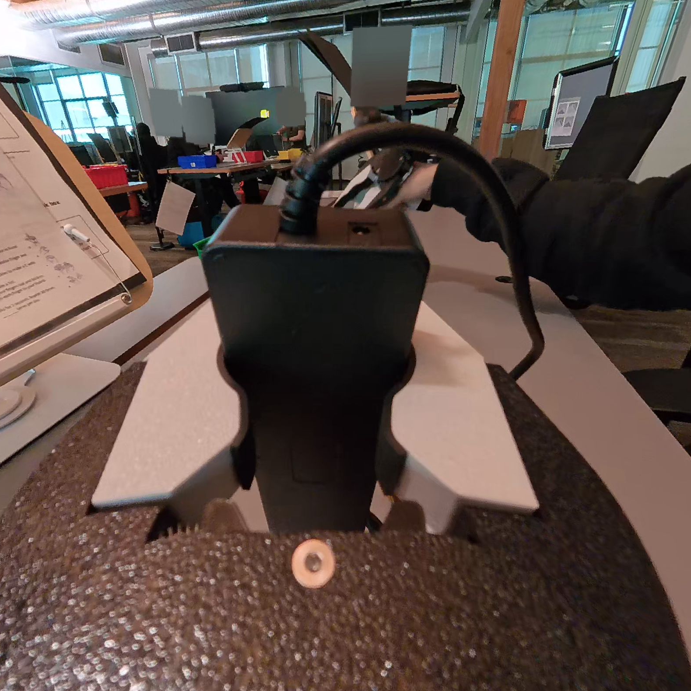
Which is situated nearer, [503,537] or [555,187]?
[503,537]

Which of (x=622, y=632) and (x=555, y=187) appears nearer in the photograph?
(x=622, y=632)

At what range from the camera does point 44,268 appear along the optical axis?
0.300 metres

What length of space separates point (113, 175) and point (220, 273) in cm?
240.1

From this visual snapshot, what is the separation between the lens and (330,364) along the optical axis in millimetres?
86

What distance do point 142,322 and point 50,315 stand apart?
0.817 ft

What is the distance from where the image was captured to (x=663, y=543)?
0.852 ft

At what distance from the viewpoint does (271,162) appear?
3.921 meters

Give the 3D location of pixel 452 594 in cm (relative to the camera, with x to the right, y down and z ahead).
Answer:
(1.4, 3.3, 5.1)

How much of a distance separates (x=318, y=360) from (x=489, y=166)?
0.187 ft

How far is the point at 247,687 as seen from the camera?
0.137ft

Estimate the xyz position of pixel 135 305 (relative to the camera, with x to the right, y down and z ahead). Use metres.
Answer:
(-0.241, -0.048, 0.380)

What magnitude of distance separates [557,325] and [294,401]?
52.2cm

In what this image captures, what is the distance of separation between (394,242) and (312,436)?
0.194 ft

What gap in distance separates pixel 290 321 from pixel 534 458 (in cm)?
5.6

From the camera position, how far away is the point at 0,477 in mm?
287

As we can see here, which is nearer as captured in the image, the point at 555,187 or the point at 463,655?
the point at 463,655

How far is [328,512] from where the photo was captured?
0.409ft

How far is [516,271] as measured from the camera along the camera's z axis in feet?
0.394

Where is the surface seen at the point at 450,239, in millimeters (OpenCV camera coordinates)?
(268, -284, 930)

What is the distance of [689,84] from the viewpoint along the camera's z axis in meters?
2.928
